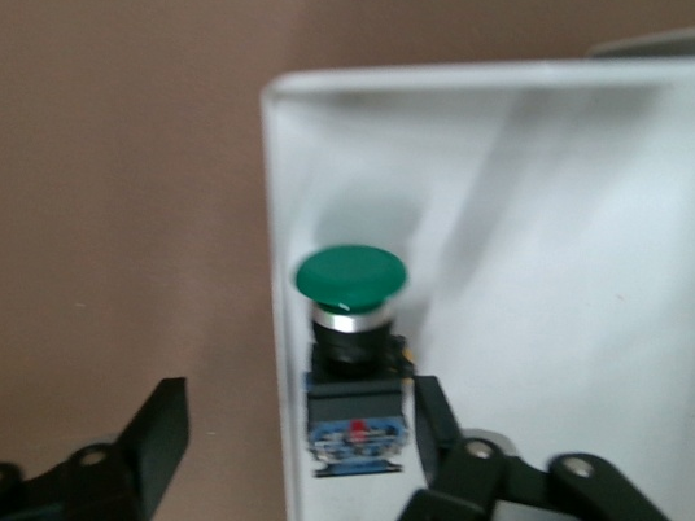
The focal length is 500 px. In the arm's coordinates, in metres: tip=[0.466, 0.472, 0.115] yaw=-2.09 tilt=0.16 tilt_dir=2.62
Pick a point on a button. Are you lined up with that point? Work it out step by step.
Button: at (352, 346)
Spot straight below the gripper: (299, 394)
Error right in the picture ~ 0.017 m
Error up in the picture ~ 0.017 m
Picture right, in the arm's axes = (cos(yaw), sin(yaw)) = (cos(-2.09), sin(-2.09)) = (-0.496, -0.868)
Picture up, in the arm's axes = (-sin(yaw), cos(yaw)) = (0.868, -0.496)
Move = error right * picture right + error up * picture up = 0.017 * (-0.496, -0.868) + 0.017 * (0.868, -0.496) = (0.006, -0.023) m
Target = tip + move = (0.466, 0.472) + (0.006, -0.023) = (0.472, 0.449) m
Length of the move = sqrt(0.006**2 + (-0.023)**2) = 0.024 m
Lined up (within 0.02 m)? 0.024 >= 0.02, so no
